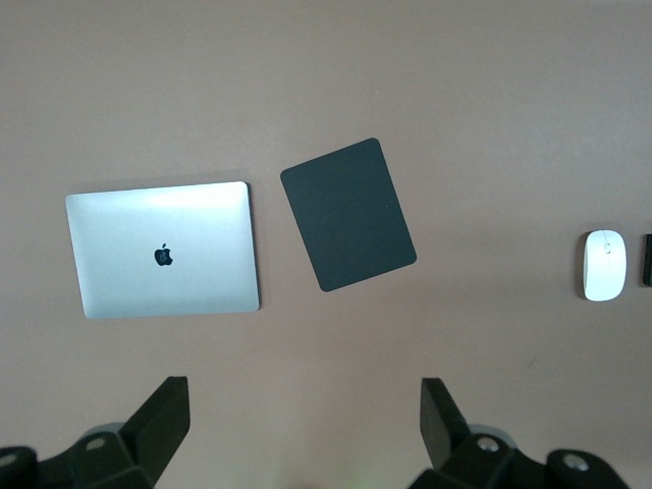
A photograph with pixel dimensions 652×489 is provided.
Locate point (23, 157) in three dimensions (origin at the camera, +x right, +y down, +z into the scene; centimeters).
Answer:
(-50.1, -15.0, 64.2)

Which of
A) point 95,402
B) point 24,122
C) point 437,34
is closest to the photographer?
point 437,34

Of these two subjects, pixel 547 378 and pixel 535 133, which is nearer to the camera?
pixel 535 133

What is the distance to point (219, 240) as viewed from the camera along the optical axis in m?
0.64

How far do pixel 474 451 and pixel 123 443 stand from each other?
0.09m

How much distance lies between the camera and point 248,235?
0.63m

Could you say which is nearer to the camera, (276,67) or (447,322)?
(276,67)

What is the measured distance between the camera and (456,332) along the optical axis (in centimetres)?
65.2

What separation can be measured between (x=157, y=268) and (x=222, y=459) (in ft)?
1.20

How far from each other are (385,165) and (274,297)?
280 mm

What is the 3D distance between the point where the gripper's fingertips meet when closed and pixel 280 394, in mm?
559

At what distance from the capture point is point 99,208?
64.1 cm

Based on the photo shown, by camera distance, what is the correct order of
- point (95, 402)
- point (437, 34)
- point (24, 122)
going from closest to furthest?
point (437, 34), point (24, 122), point (95, 402)

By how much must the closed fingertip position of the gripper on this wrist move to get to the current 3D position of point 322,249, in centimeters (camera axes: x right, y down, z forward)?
(-0.1, -6.2, 47.6)

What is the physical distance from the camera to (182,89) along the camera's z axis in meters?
0.61

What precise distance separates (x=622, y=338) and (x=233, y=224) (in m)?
0.66

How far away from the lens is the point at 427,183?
24.33 inches

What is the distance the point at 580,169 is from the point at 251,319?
57.5 cm

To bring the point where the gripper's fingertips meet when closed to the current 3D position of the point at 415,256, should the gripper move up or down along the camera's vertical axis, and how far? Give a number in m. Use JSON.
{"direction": "up", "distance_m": 0.050}

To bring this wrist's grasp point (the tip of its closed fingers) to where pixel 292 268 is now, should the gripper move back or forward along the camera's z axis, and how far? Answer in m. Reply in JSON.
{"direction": "forward", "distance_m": 0.484}

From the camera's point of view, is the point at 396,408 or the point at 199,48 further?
the point at 396,408

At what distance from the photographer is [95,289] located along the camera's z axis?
0.66 m

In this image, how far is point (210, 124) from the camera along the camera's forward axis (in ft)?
2.03

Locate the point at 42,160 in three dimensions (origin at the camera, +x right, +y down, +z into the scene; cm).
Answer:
(-47.0, -14.5, 64.1)

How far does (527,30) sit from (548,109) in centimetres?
12.0

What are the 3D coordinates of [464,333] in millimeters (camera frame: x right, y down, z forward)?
(223, 140, 652)

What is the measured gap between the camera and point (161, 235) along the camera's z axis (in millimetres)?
641
